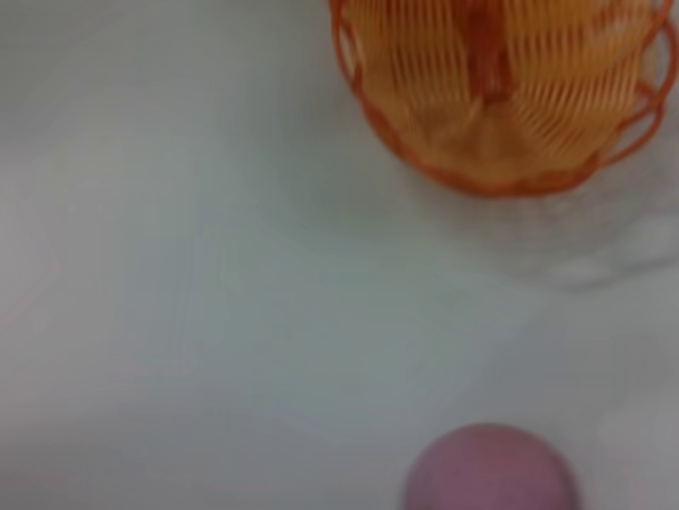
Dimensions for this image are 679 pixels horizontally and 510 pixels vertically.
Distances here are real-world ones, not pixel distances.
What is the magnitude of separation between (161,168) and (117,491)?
0.126 m

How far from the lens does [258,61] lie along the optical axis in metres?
0.280

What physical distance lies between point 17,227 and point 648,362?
25.1 cm

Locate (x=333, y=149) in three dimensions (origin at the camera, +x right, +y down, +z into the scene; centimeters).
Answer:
(-0.5, -4.4, 26.7)

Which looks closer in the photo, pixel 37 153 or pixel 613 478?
pixel 613 478

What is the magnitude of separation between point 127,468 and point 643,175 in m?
0.225

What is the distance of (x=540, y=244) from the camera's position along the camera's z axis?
0.250 m

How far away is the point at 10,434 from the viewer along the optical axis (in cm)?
24.2

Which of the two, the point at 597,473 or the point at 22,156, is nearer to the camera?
the point at 597,473

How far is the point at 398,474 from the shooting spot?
0.751 ft

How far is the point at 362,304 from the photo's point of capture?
0.248 meters

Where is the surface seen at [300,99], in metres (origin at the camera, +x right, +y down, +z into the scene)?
(-0.020, -0.067, 0.274)

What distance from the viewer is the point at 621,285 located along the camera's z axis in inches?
9.61

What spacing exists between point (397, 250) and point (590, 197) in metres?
0.079

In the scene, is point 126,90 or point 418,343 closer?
point 418,343

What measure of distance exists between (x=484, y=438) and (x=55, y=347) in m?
0.165

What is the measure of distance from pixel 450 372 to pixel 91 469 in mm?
136

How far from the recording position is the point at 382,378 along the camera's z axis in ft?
0.785

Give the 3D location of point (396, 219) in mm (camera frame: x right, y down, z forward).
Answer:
(20, -15, 257)

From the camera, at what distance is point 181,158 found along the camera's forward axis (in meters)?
0.270

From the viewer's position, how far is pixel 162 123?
0.275 m
